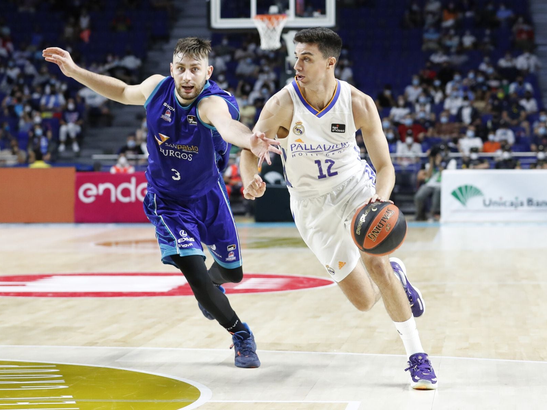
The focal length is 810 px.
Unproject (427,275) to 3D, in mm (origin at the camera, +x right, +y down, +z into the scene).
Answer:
(1749, 800, 9169)

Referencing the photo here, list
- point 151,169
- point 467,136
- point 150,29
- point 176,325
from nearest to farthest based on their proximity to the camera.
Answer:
point 151,169 → point 176,325 → point 467,136 → point 150,29

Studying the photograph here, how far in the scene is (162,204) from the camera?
5.21 meters

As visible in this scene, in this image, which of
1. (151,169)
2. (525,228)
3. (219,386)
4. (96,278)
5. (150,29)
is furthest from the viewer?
(150,29)

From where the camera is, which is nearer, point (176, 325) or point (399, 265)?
point (399, 265)

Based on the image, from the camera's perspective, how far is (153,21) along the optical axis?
2583 cm

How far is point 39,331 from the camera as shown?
19.7ft

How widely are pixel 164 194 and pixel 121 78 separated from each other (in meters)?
18.7

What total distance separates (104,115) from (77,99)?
2.96 ft

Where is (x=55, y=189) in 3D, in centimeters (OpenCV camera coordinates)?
(-462, -32, 1702)

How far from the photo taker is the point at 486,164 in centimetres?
1786

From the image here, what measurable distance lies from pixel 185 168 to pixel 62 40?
70.5ft

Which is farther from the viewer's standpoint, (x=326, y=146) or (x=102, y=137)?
(x=102, y=137)

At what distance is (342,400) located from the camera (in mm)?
4075

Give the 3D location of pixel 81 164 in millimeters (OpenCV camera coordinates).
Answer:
(-4980, -1062, 20909)

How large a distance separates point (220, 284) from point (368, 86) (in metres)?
17.7

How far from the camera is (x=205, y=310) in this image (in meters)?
5.67

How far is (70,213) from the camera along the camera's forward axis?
17067 mm

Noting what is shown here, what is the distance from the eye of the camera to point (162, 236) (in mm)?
5061

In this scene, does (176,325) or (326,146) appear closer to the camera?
(326,146)

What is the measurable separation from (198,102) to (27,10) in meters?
23.3

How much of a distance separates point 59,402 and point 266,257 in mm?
7071

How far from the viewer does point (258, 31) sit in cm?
1430
